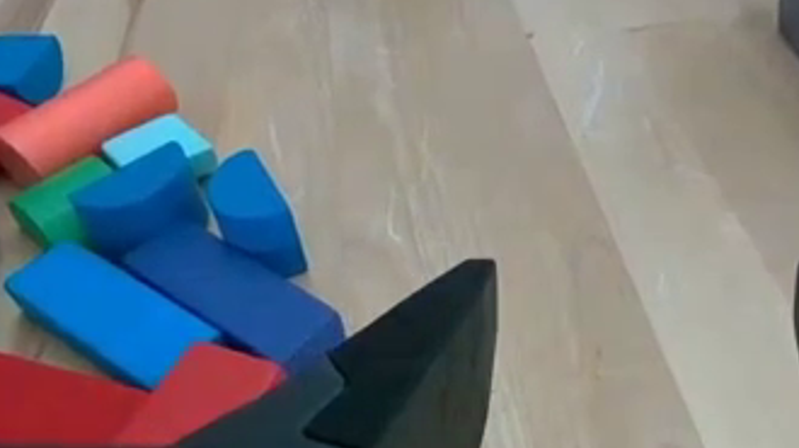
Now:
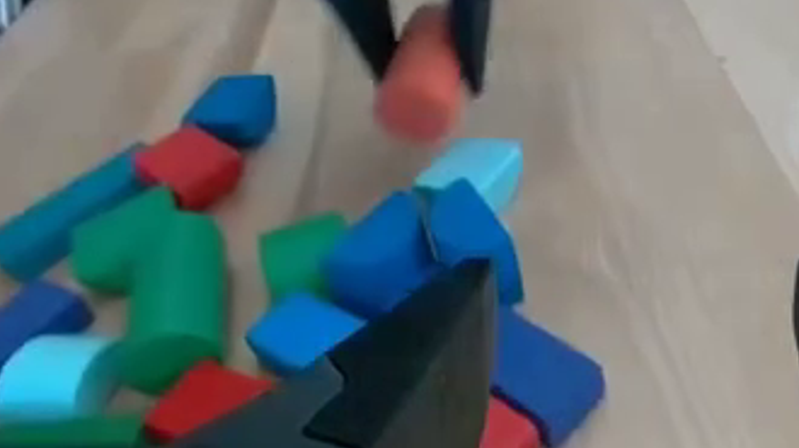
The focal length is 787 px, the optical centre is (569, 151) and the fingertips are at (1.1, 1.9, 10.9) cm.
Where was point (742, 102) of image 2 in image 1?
[543, 77]
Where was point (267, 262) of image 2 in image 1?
[27, 233]
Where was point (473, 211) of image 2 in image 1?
[255, 182]
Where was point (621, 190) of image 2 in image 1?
[418, 160]
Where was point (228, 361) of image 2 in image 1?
out of view
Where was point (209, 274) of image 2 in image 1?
out of view
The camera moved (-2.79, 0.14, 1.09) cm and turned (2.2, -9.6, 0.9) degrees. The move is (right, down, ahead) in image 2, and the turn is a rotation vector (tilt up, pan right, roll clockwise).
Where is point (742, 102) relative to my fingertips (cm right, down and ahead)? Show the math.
Match in image 1: (543, 77)
Lens distortion: small
Without the rotation = (543, 77) rotated by (-2.2, 9.6, -0.9) degrees = (674, 106)
Parallax in x = 674 - 742 = -68 px
Pixels from centre = 674 - 569 = 105 px
Depth = (focal length * move right - pixels from centre * move ahead) / parallax = (787 * (-2.79) - 105 * 1.09) / (-68) = (-2195.73 - 114.45) / (-68) = -2310.18 / (-68) = 34.0 cm
Right of the camera = (x - centre x) * depth / focal length = (742 - 569) * 34.0 / 787 = 7.5 cm
Down from the camera = (y - centre y) * depth / focal length = (102 - 151) * 34.0 / 787 = -2.1 cm
Offset = (right, down, depth) - fingertips = (7.5, -2.1, 34.0) - (1.1, 1.9, 10.9) = (6.4, -4.0, 23.1) cm
Between the fingers? no
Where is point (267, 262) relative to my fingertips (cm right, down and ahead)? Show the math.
Match in image 1: (27, 233)
Lens distortion: small
Without the rotation = (27, 233) rotated by (-2.2, 9.6, -0.9) degrees = (202, 262)
Parallax in x = 202 - 267 = -65 px
Pixels from centre = 202 - 569 = -367 px
Depth = (focal length * move right - pixels from centre * move ahead) / parallax = (787 * (-2.79) - (-367) * 1.09) / (-65) = (-2195.73 - (-400.03)) / (-65) = -1795.7 / (-65) = 27.6 cm
Right of the camera = (x - centre x) * depth / focal length = (267 - 569) * 27.6 / 787 = -10.6 cm
Down from the camera = (y - centre y) * depth / focal length = (262 - 151) * 27.6 / 787 = 3.9 cm
Offset = (right, down, depth) - fingertips = (-10.6, 3.9, 27.6) - (1.1, 1.9, 10.9) = (-11.7, 2.0, 16.7) cm
Between the fingers? no
